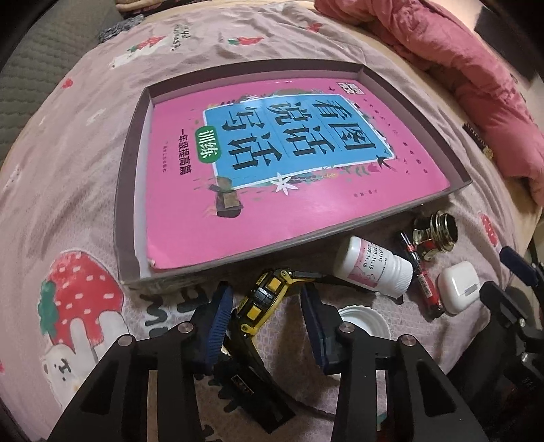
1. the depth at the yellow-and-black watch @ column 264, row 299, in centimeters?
10.2
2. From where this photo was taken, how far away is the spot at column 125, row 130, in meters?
0.174
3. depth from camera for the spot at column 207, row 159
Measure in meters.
0.158
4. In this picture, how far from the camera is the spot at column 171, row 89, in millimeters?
185
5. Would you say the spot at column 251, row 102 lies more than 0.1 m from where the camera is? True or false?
true
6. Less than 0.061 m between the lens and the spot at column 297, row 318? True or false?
false
